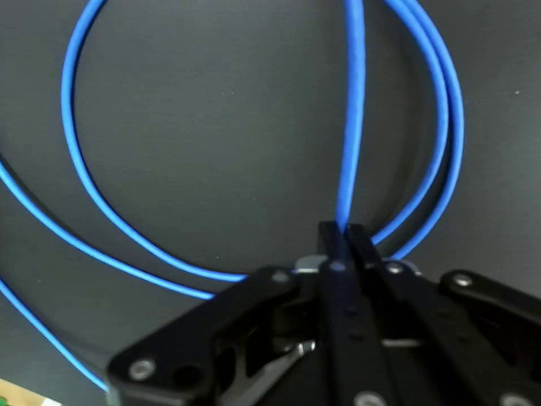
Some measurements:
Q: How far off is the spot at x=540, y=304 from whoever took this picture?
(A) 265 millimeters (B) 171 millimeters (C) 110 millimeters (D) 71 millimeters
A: (C)
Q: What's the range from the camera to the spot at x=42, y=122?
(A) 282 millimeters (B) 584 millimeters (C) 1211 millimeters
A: (A)
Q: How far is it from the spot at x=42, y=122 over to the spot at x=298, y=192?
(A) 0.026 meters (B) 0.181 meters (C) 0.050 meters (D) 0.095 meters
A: (B)
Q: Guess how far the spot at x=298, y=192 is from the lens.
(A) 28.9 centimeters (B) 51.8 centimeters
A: (A)
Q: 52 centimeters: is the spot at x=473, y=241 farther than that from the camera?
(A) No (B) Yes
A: (A)
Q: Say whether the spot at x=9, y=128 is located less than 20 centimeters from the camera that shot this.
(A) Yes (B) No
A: (B)
